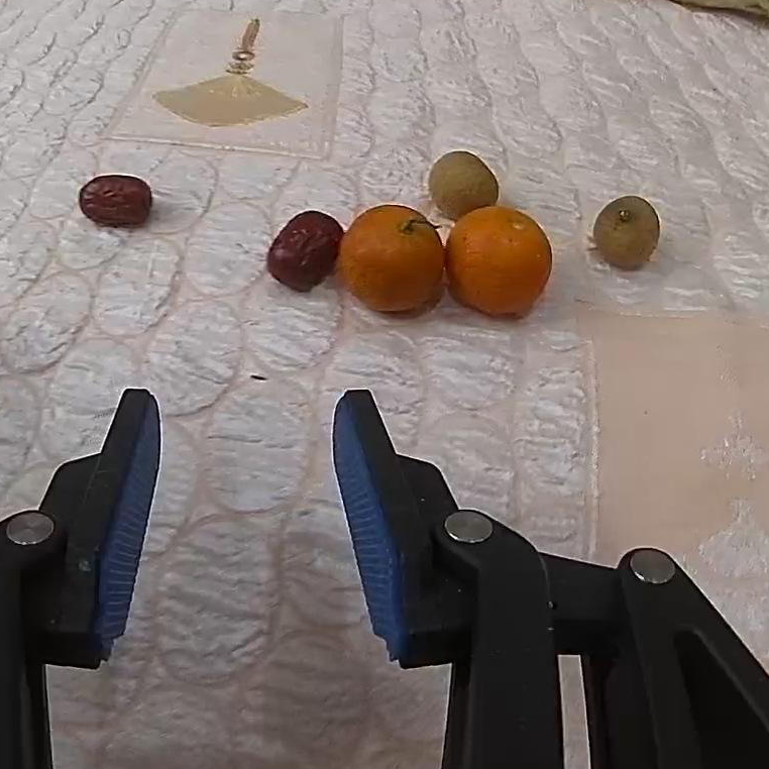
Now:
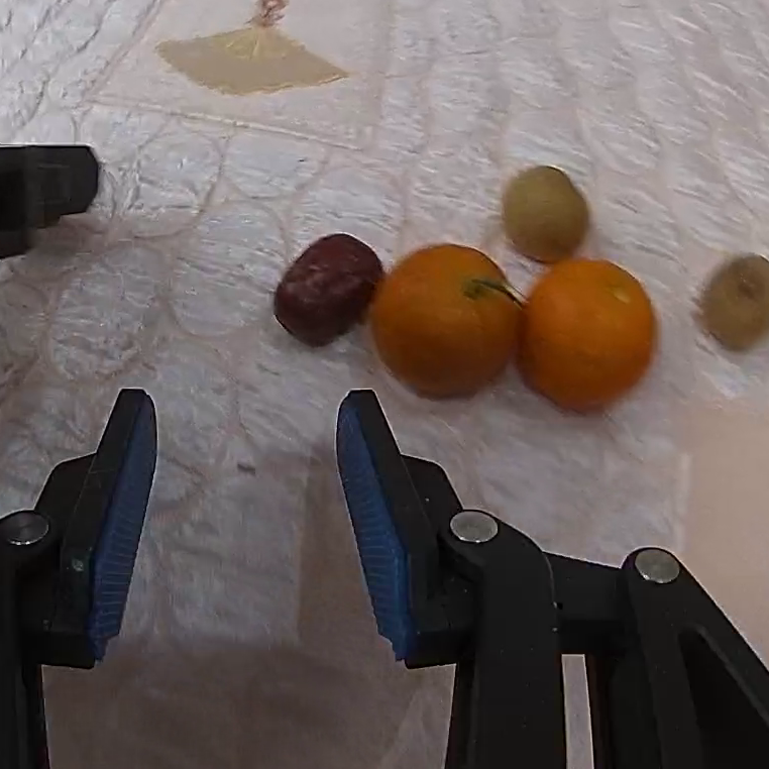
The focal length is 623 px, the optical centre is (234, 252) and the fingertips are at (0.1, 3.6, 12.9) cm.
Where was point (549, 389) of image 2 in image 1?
[475, 302]
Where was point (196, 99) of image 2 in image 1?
[191, 132]
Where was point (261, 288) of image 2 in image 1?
[256, 257]
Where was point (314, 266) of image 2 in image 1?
[294, 232]
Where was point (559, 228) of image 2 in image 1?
[472, 193]
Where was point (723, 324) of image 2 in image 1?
[612, 251]
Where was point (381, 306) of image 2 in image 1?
[344, 251]
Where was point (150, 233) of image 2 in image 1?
[167, 229]
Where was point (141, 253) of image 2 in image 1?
[162, 244]
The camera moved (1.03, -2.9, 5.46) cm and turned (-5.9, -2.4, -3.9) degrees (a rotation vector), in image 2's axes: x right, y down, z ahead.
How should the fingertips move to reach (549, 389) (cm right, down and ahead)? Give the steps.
Match in image 1: (475, 302)
Lens distortion: too large to triangulate
Depth ≈ 12.4 cm
Right of the camera ≈ 7.0 cm
Down from the camera ≈ 3.0 cm
From the fingertips = (right, down, depth) - fingertips = (7.0, 3.0, 12.4) - (0.1, 3.6, 12.9) = (6.9, -0.6, -0.5) cm
Would closing now pinch that exact spot? no
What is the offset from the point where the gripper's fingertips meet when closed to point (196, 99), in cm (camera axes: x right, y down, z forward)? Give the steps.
Match in image 1: (191, 132)
Lens distortion: small
Corrected for the turn = (191, 132) rotated by (5.9, 2.4, 3.9) degrees = (227, 62)
Shift in y = 62 - 99 = -37 px
Pixels from centre = 62 - 252 = -190 px
Depth = (focal length * move down - pixels from centre * move ahead) / shift = (623 * (-2.9) - (-190) * 5.46) / (-37) = (-1806.7 - (-1037.4)) / (-37) = -769.3 / (-37) = 20.8 cm
Right of the camera = (x - centre x) * depth / focal length = (196 - 234) * 20.8 / 623 = -1.3 cm
Down from the camera = (y - centre y) * depth / focal length = (99 - 252) * 20.8 / 623 = -5.1 cm
From the fingertips = (right, down, depth) - fingertips = (-1.3, -5.1, 20.8) - (0.1, 3.6, 12.9) = (-1.4, -8.7, 7.9) cm
Would closing now pinch that exact spot? no
